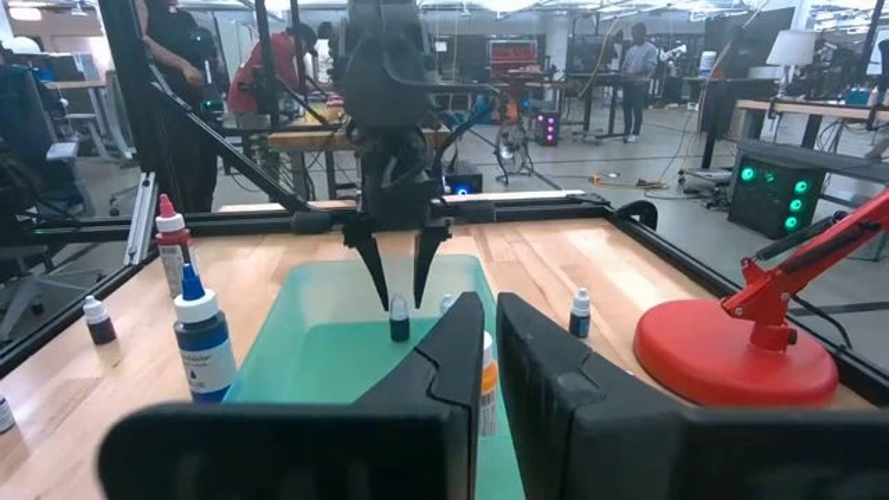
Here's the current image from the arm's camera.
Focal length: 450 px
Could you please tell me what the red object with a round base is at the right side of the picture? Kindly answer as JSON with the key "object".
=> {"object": "red desk lamp-like stand with a round base and a jointed arm"}
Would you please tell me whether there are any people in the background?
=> Yes, there are people in the background.
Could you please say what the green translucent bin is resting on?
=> The green translucent bin is on a wooden tabletop.
Which is nearer to the fingertips of the gripper, the red-capped bottle @ column 171, row 228 or the tall blue bottle @ column 204, row 346? Answer in JSON.
=> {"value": "tall blue bottle"}
